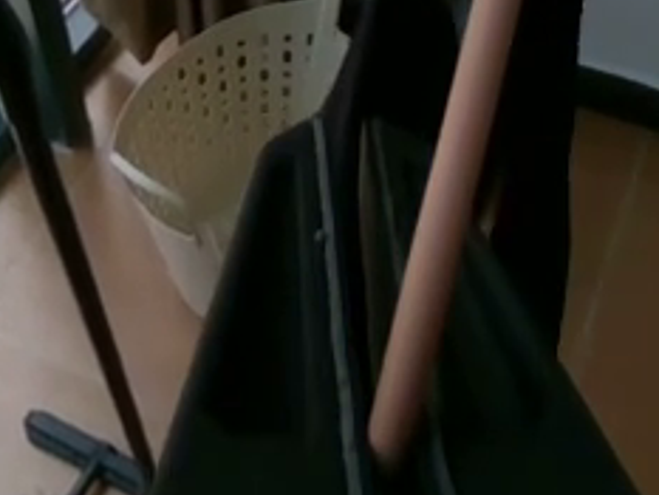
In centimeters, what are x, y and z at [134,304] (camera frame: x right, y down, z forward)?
(-30.7, 8.7, 144.0)

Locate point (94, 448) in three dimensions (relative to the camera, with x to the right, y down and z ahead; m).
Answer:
(-0.319, 0.270, 1.249)

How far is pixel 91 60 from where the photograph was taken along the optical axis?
1.73 metres

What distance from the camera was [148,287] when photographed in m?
1.46

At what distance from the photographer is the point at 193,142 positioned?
55.59 inches

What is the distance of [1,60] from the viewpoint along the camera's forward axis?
55.6 cm

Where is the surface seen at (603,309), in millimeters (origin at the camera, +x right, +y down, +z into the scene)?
(414, 92, 1434)

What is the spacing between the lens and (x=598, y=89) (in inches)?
64.08

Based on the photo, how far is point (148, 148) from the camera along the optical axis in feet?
4.29

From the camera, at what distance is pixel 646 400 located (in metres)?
1.35

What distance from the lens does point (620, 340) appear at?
4.602 ft

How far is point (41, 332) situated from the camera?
1393 millimetres
